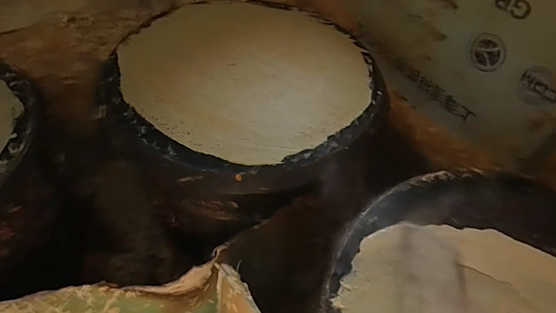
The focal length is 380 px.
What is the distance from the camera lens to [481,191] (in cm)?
65.6

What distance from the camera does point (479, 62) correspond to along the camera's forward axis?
2.908 feet

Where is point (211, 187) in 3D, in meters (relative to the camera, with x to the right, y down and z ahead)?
(-0.117, 0.055, 0.669)

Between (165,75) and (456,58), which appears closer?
(165,75)

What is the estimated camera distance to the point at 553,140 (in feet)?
2.586

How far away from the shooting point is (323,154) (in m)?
0.708

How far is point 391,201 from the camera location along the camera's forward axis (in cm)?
66.2

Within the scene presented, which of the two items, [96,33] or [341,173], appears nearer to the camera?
[341,173]

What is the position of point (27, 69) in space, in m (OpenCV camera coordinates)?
(-0.607, -0.212, 0.922)

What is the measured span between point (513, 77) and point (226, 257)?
744 mm

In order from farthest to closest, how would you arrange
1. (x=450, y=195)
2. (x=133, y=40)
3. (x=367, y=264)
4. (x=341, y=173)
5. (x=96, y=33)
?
(x=96, y=33)
(x=133, y=40)
(x=341, y=173)
(x=450, y=195)
(x=367, y=264)

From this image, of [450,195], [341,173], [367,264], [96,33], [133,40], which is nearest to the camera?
[367,264]

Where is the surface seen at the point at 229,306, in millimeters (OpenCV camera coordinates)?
(-95, 290, 728)

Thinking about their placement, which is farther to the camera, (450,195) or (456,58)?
(456,58)

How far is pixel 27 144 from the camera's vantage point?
69.3 centimetres

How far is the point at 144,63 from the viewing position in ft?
2.672

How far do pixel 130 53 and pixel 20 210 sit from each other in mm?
390

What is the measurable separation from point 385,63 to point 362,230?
666mm

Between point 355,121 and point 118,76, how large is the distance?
1.656ft

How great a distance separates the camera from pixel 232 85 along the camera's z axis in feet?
2.638

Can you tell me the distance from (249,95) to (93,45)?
1.741ft

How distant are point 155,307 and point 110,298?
12.6 centimetres

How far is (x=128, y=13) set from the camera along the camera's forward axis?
112.1cm
